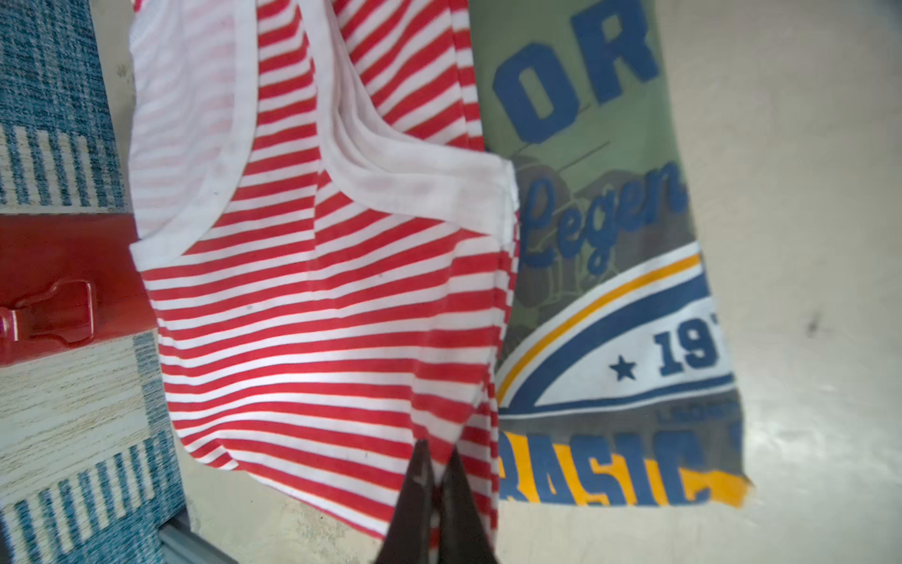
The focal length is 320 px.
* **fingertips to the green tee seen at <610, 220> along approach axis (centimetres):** 3.1
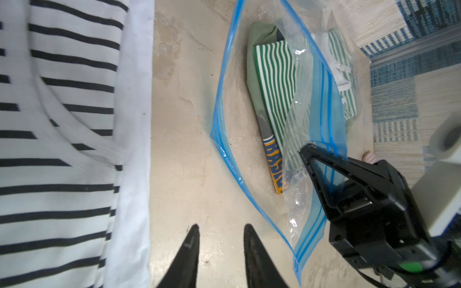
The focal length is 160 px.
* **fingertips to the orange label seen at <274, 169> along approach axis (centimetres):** 14.7
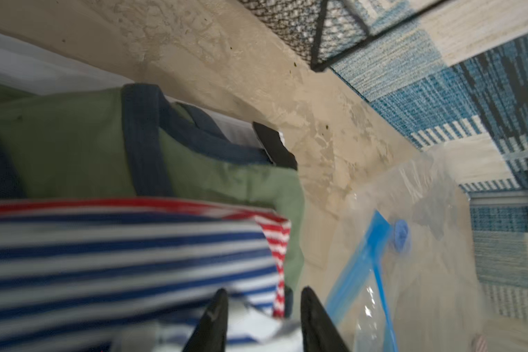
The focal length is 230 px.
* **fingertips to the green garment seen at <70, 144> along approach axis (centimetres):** 4.3
